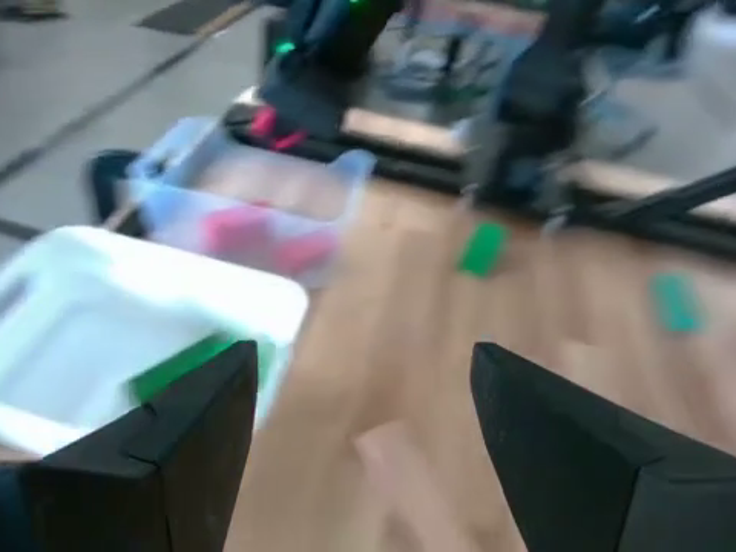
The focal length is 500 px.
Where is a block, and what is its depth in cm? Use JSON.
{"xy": [302, 252], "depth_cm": 43.0}
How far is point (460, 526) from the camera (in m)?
0.31
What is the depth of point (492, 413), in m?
0.10
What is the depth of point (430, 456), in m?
0.35
